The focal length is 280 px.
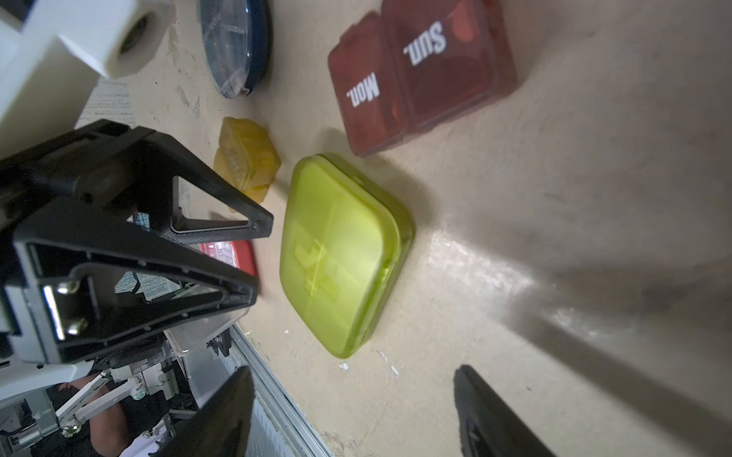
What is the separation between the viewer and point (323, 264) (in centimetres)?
15.4

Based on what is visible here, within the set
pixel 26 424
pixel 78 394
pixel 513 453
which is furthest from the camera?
pixel 78 394

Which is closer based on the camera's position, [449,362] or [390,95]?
[390,95]

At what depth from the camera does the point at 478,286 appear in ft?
0.377

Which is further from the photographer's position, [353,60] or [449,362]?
[449,362]

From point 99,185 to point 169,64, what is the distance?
10.06 inches

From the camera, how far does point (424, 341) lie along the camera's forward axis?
0.466ft

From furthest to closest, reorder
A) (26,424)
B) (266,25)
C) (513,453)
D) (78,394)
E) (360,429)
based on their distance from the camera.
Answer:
(78,394)
(26,424)
(360,429)
(266,25)
(513,453)

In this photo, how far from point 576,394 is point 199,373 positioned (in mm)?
795

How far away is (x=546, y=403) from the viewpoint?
0.357 ft

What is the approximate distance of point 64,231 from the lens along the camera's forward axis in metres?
0.095

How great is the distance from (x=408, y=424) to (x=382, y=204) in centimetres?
12.5

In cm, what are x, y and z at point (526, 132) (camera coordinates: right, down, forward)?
(5.0, -2.8, 9.0)

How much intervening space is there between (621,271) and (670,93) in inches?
1.70

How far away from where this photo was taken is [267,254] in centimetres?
24.4

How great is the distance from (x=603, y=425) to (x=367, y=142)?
11.9 cm

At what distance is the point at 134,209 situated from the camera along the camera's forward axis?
16.6cm

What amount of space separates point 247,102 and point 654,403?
24.7cm

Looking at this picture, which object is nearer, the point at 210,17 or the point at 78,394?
the point at 210,17

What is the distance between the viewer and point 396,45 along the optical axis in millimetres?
86

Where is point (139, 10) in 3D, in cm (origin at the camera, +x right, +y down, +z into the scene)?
(-8.1, -7.3, 9.6)

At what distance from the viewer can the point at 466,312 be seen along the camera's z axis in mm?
122

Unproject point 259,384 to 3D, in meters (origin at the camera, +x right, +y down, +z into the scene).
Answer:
(-0.138, 0.187, 0.362)
